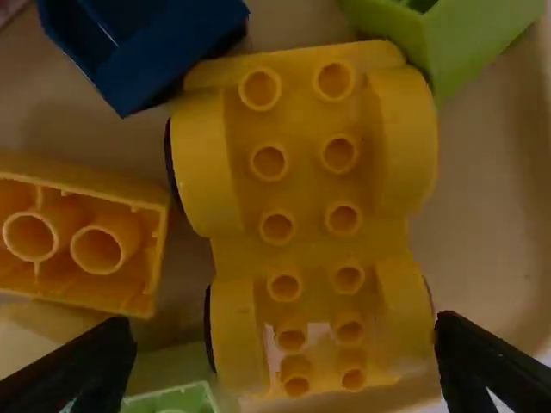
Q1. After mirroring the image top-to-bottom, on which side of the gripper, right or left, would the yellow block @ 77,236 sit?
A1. left

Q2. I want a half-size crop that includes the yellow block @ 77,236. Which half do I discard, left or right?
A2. right

